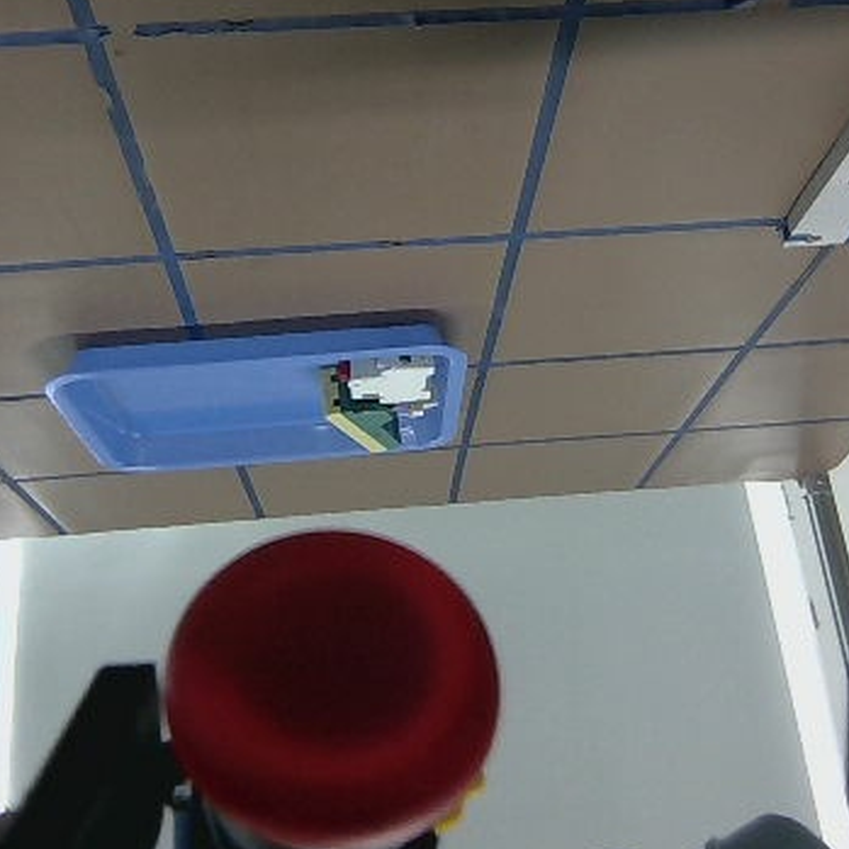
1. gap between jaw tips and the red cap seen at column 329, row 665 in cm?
3.6 cm.
